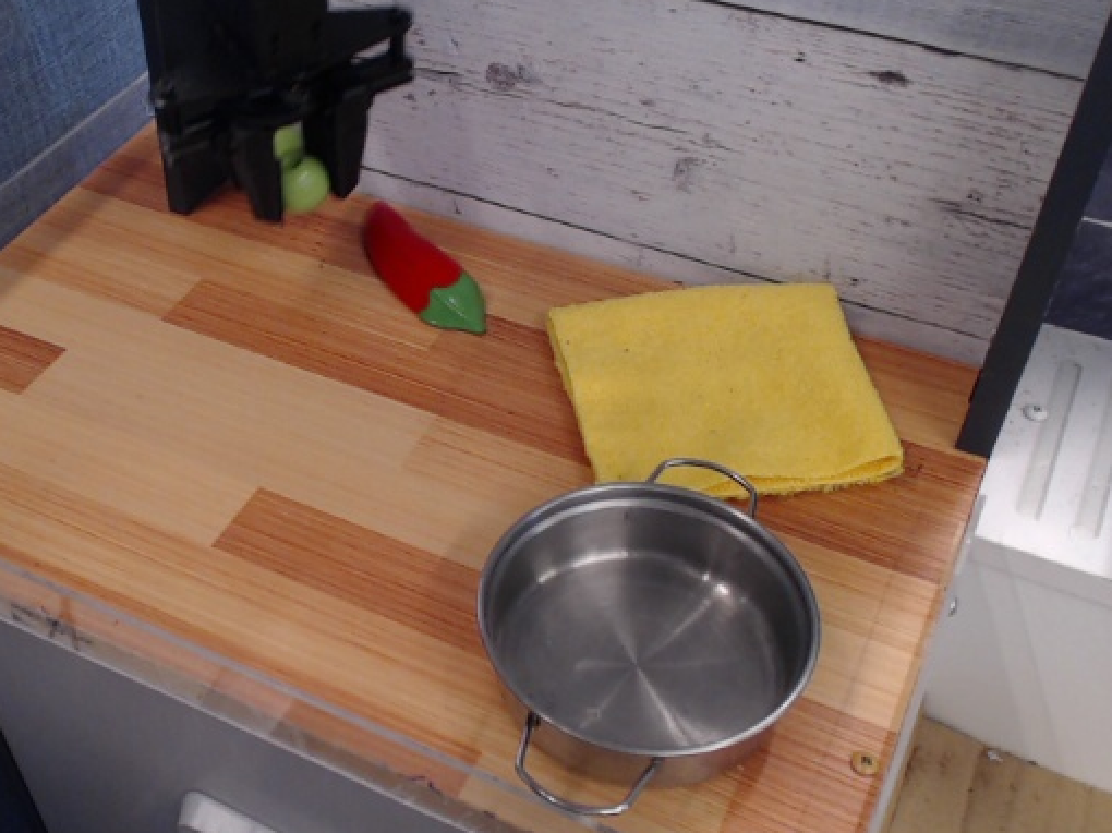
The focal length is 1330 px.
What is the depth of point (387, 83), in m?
0.511
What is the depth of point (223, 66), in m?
0.477
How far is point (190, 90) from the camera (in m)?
0.468
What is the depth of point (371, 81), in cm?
50.6
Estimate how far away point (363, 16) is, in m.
0.496
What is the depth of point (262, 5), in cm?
44.8
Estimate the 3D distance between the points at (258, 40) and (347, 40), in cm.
4.1
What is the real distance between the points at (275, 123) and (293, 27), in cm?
4.5
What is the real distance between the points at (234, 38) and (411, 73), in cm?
7.1
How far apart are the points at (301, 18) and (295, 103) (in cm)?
4.1
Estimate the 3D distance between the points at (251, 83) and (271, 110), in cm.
2.1
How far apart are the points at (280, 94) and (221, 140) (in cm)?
2.9
